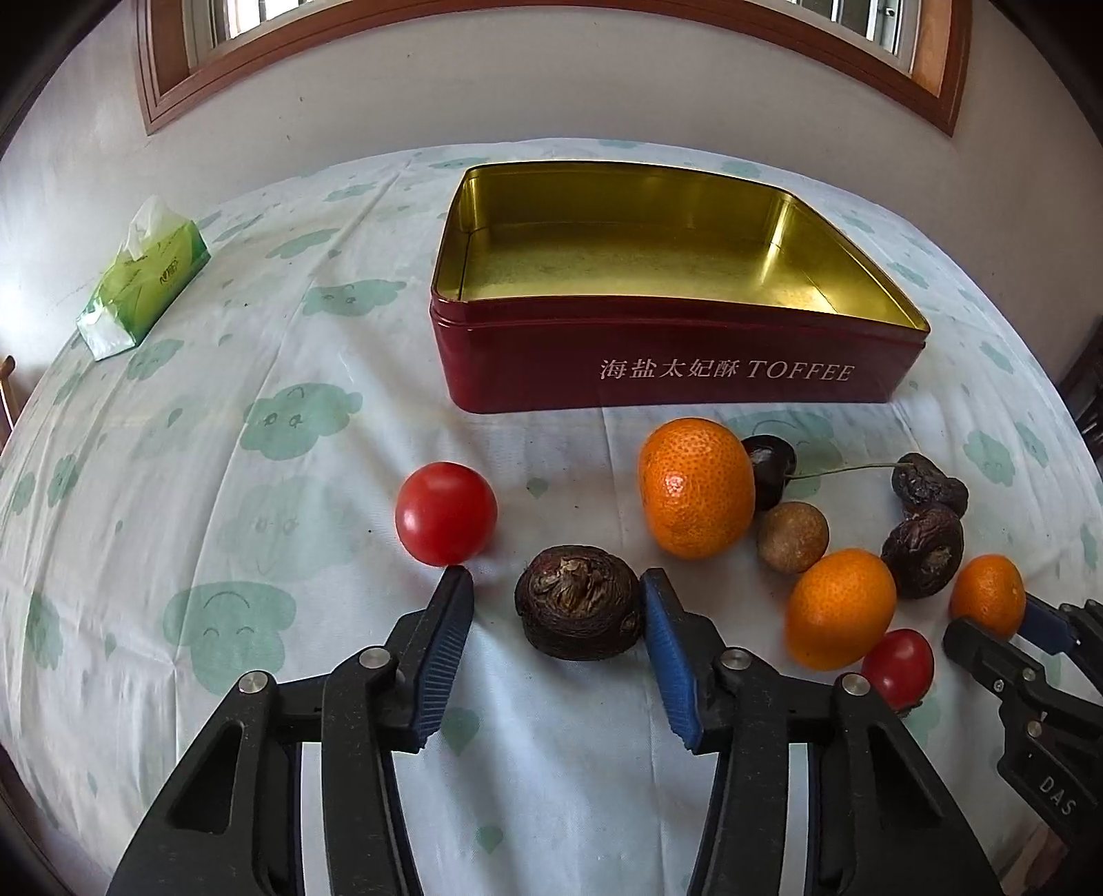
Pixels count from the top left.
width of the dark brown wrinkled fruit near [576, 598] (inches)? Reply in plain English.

The physical width of the dark brown wrinkled fruit near [576, 598] comes out to 1.3 in.

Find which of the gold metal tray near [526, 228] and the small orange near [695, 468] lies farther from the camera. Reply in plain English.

For the gold metal tray near [526, 228] versus the small orange near [695, 468], the deeper object is the gold metal tray.

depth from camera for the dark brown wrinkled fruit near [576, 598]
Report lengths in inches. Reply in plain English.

The dark brown wrinkled fruit near [576, 598] lies at roughly 4.2 in from the camera.

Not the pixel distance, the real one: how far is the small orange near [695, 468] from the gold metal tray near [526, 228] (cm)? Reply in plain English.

The vector from the small orange near [695, 468] to the gold metal tray near [526, 228] has a length of 22.7 cm.

